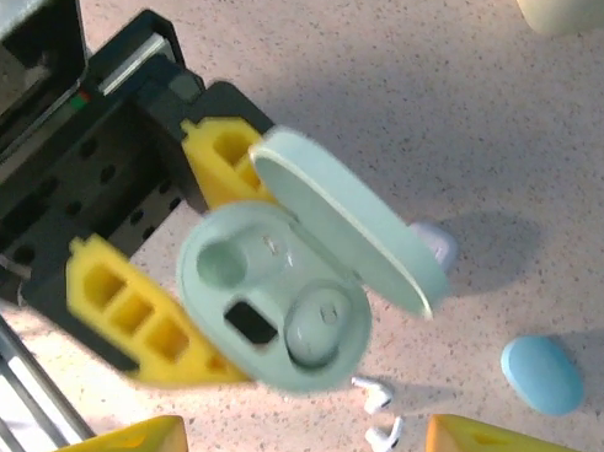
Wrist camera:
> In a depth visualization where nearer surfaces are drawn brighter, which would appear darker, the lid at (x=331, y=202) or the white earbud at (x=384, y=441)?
the white earbud
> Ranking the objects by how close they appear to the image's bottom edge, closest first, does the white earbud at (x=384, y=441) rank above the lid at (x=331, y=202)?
yes
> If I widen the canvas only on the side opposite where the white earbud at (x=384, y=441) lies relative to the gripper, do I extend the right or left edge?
left
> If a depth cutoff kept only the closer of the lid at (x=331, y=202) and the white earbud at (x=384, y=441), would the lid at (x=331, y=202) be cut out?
no
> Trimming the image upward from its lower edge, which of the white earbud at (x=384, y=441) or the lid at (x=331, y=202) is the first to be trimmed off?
the white earbud
